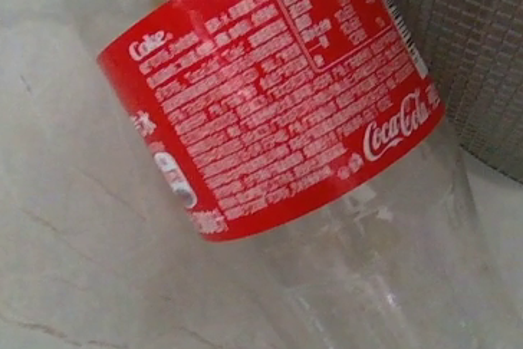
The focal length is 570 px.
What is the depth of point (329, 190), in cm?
10.5
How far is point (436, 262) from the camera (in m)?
0.128
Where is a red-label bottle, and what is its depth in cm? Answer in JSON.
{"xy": [279, 96], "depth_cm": 10.0}
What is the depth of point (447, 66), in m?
0.134
